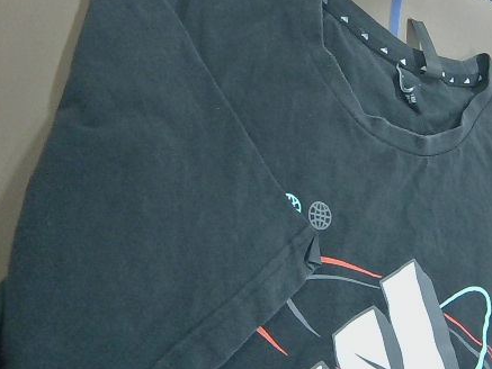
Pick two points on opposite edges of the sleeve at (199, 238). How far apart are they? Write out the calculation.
Actual size ≈ 15.6 cm
Edge pixels: (34, 171), (303, 281)
Apparent size = √((303 − 34)² + (281 − 171)²) = 291 px
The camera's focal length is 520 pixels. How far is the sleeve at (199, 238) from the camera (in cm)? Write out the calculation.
Distance from the camera = focal length × actual size / apparent size = 520 × 15.6 / 291 = 27.9 cm
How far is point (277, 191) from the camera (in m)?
0.314
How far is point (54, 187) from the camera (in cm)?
24.3
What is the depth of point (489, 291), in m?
0.393
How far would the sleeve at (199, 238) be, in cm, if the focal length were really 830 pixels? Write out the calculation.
Distance from the camera = focal length × actual size / apparent size = 830 × 15.6 / 291 = 44.5 cm
